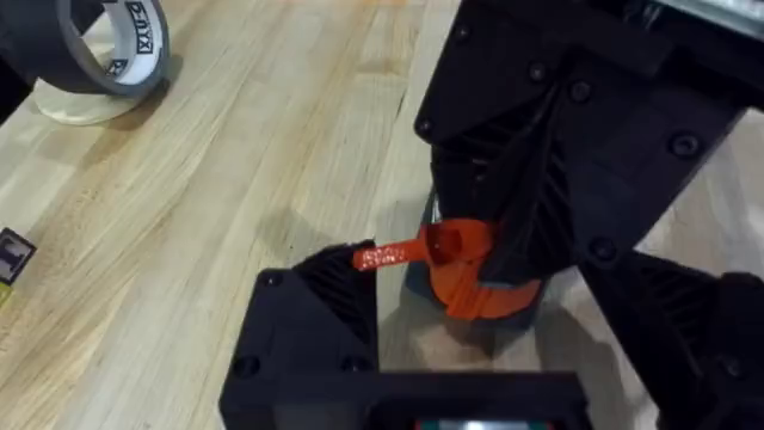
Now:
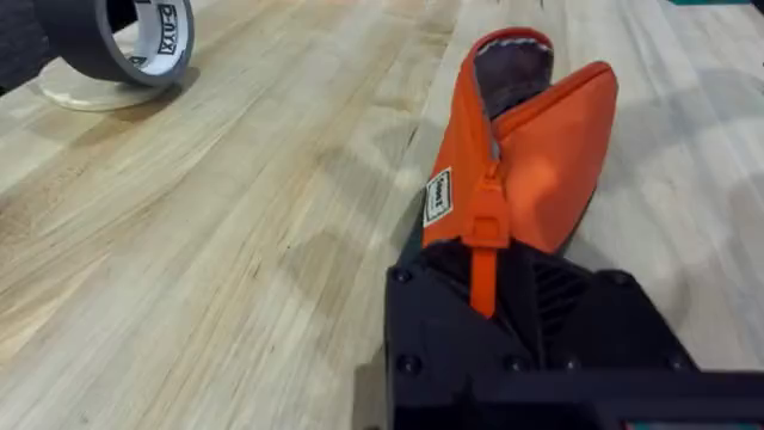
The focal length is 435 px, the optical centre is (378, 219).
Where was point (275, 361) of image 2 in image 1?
hidden
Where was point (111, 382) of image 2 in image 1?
[161, 392]
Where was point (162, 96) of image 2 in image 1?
[152, 95]
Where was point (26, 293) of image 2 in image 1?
[77, 320]
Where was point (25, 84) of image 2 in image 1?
[23, 102]
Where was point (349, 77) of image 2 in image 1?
[332, 39]
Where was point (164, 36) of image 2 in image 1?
[139, 34]
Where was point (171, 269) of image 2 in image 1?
[191, 282]
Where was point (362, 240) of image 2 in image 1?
[358, 230]
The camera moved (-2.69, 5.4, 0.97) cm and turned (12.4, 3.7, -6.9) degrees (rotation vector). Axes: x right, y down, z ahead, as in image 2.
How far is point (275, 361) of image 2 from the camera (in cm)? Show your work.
In image 1: hidden, so can't triangulate
Depth by eye ≈ 21.3 cm
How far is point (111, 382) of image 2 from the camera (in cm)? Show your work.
In image 1: (161, 392)
Lens distortion: small
With the camera's turn undone = (161, 392) rotated by (-12.4, -3.7, 6.9) degrees = (68, 488)
Shift in y = 488 − 382 = 106 px
Pixels from centre = 488 − 219 = 269 px
Depth = (focal length × move down − pixels from centre × move ahead) / shift = (435 × 5.4 − 269 × 0.97) / 106 = (2349 − 260.93) / 106 = 2088.07 / 106 = 19.7 cm
